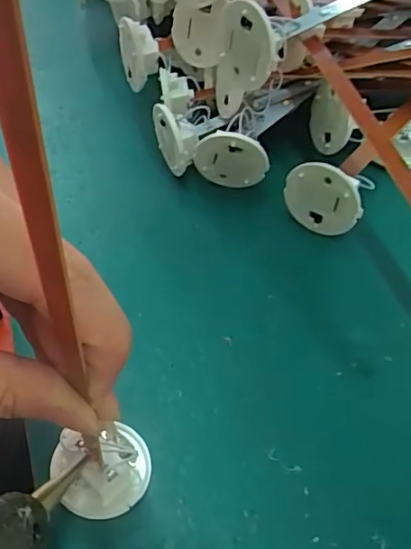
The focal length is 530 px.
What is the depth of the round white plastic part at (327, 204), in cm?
25.8
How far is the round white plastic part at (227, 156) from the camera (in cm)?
27.9
